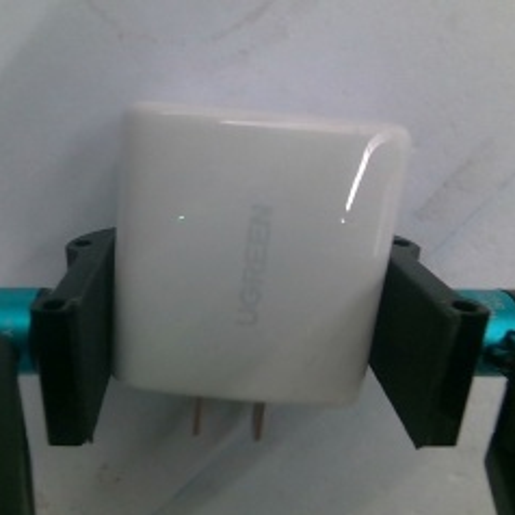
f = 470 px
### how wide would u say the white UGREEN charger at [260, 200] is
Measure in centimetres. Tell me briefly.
Around 4.3 cm across.

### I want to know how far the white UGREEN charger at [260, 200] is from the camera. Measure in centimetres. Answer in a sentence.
It's roughly 7.2 cm from the lens.

